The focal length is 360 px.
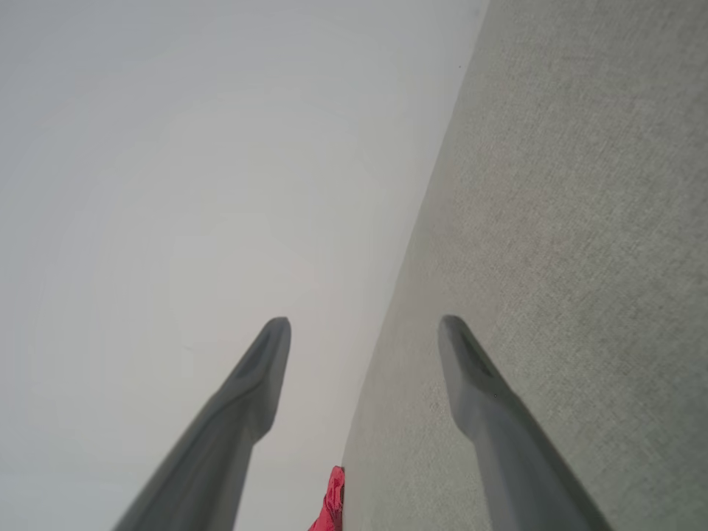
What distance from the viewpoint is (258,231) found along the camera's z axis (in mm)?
624

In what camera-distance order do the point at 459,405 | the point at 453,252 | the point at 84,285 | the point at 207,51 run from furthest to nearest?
the point at 84,285, the point at 207,51, the point at 453,252, the point at 459,405

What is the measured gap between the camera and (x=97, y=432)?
860 mm

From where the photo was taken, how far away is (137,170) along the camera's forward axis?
550 millimetres

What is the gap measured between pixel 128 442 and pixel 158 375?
0.897ft

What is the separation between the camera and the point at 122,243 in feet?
1.997

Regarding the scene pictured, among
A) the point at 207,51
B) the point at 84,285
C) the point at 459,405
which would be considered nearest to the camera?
the point at 459,405

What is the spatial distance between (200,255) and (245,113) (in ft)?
0.829

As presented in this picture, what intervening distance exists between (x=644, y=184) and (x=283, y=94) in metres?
0.485

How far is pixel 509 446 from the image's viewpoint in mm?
71

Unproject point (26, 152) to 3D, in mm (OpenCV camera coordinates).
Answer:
(-477, -165, 519)

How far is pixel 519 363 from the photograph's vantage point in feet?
0.641

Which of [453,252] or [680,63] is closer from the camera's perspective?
[680,63]

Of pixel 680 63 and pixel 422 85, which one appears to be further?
pixel 422 85

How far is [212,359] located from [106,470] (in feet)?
1.725

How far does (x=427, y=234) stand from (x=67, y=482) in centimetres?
119.8

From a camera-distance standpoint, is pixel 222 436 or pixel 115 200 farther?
pixel 115 200

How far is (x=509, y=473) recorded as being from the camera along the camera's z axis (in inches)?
2.65

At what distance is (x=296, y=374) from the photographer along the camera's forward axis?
2.636 feet

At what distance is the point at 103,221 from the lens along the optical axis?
0.585 meters

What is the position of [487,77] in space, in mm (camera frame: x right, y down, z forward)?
(106, -149, 287)

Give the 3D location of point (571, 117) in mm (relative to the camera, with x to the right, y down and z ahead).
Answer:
(109, -75, 181)

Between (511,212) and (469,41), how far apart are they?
0.397m
